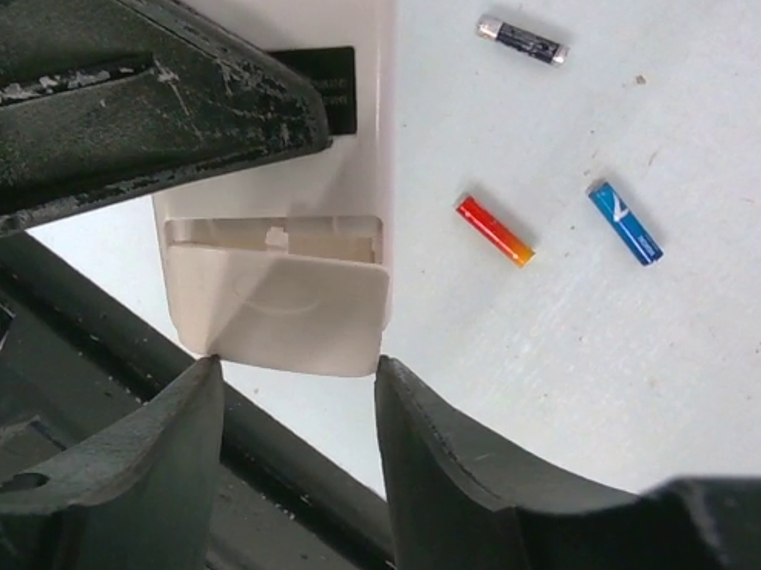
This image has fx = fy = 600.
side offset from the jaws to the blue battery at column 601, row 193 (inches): right: 5.6
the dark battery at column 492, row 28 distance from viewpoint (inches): 11.3
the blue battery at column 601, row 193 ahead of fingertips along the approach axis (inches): 5.3
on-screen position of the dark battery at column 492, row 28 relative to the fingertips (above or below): above
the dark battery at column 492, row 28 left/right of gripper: right
